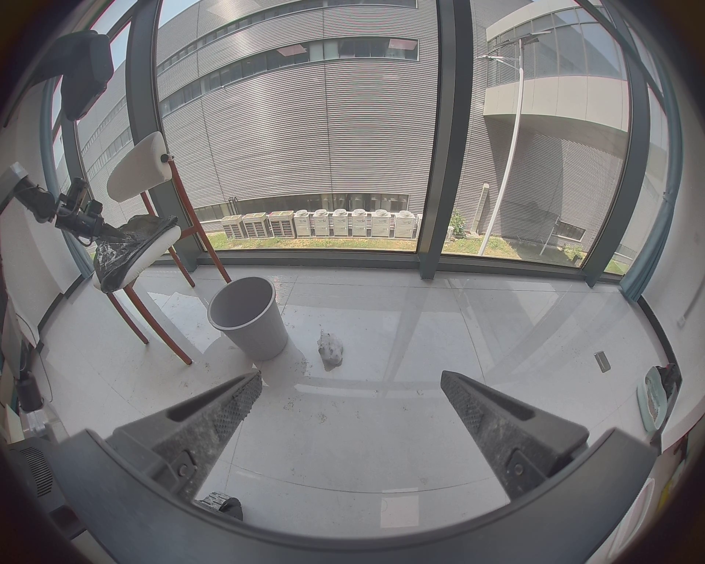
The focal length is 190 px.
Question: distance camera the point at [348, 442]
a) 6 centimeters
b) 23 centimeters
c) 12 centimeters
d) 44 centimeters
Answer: d)

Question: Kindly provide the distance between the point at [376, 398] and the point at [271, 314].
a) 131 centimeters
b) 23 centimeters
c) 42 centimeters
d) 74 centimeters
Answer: c)

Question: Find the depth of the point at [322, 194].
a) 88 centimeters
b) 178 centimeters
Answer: a)

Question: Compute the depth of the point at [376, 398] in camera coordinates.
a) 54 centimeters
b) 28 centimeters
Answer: a)

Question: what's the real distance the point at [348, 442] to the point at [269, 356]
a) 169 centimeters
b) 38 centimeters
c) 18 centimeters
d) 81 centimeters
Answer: b)

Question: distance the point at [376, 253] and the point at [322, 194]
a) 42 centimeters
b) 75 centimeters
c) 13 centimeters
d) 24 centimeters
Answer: a)

